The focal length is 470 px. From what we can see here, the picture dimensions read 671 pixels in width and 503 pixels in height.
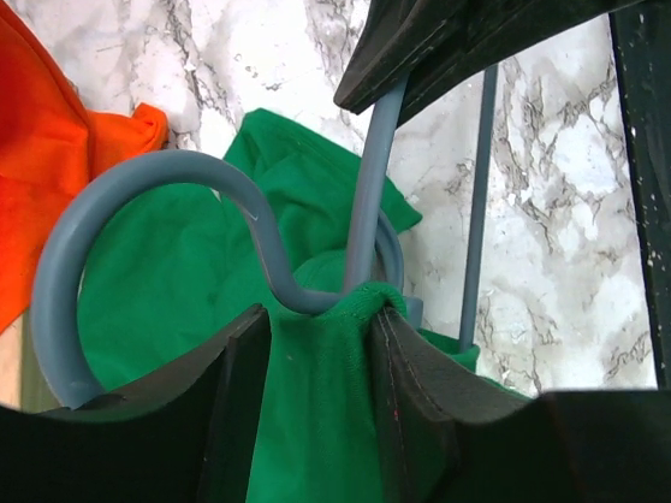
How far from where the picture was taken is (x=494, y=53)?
0.135 meters

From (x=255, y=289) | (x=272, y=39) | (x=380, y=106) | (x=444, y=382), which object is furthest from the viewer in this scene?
(x=272, y=39)

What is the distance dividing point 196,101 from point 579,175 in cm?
28.0

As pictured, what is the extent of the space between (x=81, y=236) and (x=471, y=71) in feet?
0.379

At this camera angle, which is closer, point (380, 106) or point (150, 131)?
point (380, 106)

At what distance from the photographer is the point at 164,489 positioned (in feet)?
0.201

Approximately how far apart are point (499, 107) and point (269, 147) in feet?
0.544

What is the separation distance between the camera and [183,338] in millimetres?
318

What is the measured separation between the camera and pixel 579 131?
1.082 feet

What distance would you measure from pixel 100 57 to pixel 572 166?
1.173ft

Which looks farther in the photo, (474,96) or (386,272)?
(474,96)

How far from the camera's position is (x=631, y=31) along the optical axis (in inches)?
13.26

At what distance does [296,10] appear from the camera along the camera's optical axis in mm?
354

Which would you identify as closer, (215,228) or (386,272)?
(386,272)

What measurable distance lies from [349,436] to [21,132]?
25.9 cm

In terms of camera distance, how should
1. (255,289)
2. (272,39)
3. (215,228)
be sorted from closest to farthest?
(255,289), (215,228), (272,39)

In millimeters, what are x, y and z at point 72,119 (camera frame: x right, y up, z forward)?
(-148, 74, 265)

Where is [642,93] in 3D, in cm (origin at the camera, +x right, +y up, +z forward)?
(21.9, 11.3, 33.1)

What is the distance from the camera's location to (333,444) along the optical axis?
130 millimetres

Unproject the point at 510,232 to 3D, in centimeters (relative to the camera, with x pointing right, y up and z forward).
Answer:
(12.1, 1.3, 32.4)

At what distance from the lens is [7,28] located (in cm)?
20.9

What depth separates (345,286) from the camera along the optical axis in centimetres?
14.1

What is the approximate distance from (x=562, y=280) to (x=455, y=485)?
0.298 metres
